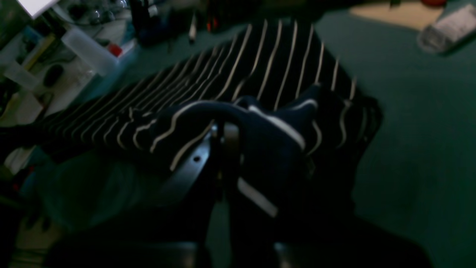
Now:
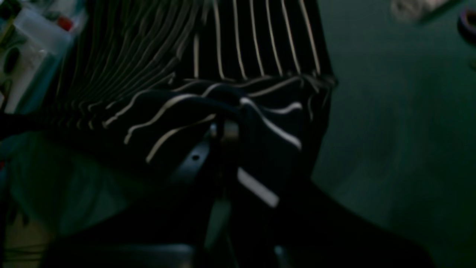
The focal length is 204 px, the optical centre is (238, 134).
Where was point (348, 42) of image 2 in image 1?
[375, 69]
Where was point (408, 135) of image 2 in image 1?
[441, 156]
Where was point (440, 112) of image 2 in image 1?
[472, 135]
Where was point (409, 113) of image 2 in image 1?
[441, 135]
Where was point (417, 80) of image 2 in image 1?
[446, 105]
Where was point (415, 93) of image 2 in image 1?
[445, 116]
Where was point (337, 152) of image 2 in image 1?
[369, 169]
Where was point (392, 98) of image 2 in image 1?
[422, 121]
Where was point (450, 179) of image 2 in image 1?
out of view
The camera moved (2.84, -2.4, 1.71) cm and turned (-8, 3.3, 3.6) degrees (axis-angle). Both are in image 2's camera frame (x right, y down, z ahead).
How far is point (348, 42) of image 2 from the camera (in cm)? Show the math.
Same point in image 1: (375, 69)
Lens distortion: small
With the camera's turn undone = (375, 69) rotated by (8, -3.3, -3.6) degrees = (361, 31)
Parallax in x = 361 - 348 = 13 px
Pixels from centre = 361 - 238 = 123 px
Depth = (focal length · move right - pixels from centre · move ahead) / parallax = (204 · 2.84 - 123 · 1.71) / 13 = (579.36 - 210.33) / 13 = 369.03 / 13 = 28.4 cm
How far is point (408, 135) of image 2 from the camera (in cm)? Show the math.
Same point in image 1: (441, 156)
Lens distortion: small
With the camera's turn undone = (441, 156) rotated by (8, -3.3, -3.6) degrees = (419, 115)
Parallax in y = 115 - 135 = -20 px
Pixels from centre = 115 - 134 = -19 px
Depth = (focal length · move down - pixels from centre · move ahead) / parallax = (204 · (-2.4) - (-19) · 1.71) / (-20) = (-489.6 - (-32.49)) / (-20) = -457.11 / (-20) = 22.9 cm
